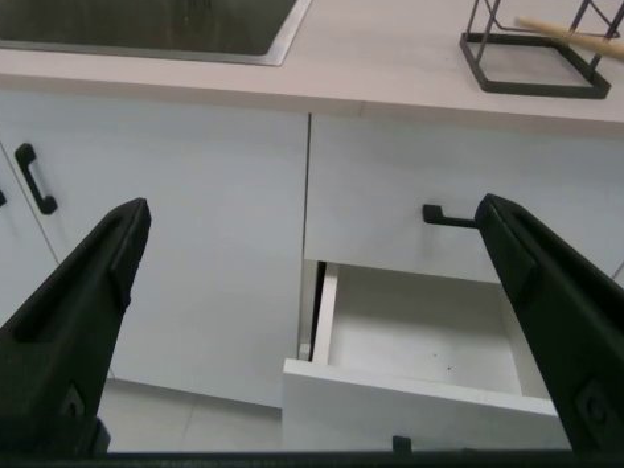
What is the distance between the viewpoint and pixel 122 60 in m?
0.456

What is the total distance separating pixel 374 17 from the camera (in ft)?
2.024

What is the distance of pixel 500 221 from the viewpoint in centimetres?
12.4

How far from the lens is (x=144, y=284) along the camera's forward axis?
24.98 inches

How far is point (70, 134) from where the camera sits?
1.560 feet

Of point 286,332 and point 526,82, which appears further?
point 286,332

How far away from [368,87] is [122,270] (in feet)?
1.196

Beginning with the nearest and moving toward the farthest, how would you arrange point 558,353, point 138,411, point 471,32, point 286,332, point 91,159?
point 558,353
point 91,159
point 471,32
point 286,332
point 138,411

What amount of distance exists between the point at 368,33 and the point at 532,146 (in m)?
0.259

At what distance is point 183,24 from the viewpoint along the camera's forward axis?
22.11 inches

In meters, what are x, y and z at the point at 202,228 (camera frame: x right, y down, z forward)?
(-0.139, -0.007, 0.545)

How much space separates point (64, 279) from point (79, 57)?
0.466 m

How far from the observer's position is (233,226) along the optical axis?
53.8 centimetres

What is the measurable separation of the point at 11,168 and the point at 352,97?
0.433 meters

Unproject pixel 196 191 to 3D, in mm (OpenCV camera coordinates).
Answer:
(-137, -51, 506)

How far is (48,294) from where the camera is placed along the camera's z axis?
3.38 inches

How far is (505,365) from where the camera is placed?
0.666m

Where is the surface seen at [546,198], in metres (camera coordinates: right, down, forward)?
(0.242, -0.036, 0.464)

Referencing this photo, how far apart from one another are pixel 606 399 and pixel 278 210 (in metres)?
0.444

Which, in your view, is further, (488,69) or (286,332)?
(286,332)

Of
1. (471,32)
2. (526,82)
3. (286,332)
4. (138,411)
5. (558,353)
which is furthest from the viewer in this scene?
(138,411)

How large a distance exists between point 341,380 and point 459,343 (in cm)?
31.0

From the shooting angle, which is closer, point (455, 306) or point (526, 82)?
point (526, 82)
